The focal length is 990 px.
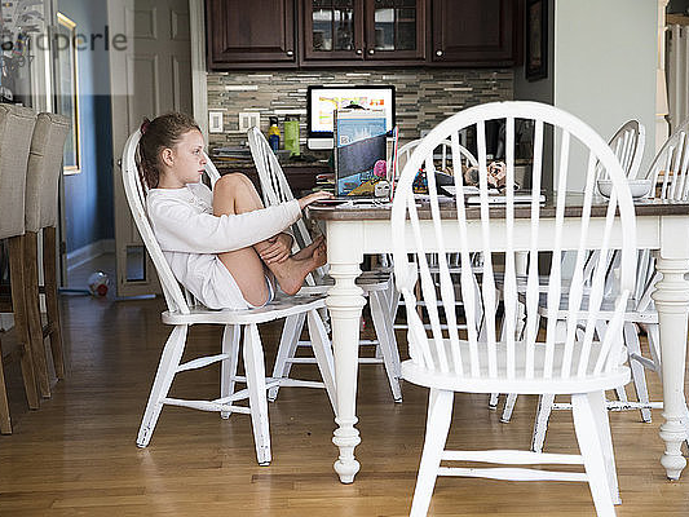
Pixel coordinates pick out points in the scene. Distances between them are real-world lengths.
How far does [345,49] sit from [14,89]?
196 centimetres

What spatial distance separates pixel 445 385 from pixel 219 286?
983 mm

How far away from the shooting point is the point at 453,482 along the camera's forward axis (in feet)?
8.28

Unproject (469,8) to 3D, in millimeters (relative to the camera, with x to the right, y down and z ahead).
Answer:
(699, -1395, 5513)

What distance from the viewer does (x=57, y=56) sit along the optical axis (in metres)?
7.08

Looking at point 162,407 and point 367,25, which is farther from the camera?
point 367,25

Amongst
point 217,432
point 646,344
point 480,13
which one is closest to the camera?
point 217,432

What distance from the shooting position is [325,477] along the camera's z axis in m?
2.57

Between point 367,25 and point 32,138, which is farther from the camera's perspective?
point 367,25

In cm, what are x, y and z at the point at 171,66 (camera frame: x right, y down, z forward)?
(-108, -119, 612)

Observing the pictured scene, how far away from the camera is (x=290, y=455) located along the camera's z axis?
276 cm

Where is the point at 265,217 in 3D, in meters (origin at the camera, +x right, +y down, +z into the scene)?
(-0.21, -0.11, 2.63)

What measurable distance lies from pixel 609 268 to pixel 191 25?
311 centimetres

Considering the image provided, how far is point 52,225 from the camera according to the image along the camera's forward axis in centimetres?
374

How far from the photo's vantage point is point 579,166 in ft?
16.3

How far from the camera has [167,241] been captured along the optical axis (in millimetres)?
2790

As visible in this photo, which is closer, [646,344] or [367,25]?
[646,344]

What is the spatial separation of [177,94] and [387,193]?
12.0ft

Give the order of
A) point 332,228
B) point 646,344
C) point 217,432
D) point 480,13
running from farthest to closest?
point 480,13, point 646,344, point 217,432, point 332,228

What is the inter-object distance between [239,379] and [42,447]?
0.62m

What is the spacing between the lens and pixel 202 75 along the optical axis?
18.9 ft

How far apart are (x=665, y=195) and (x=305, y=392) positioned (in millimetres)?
1404

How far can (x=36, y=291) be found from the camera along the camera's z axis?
358 cm
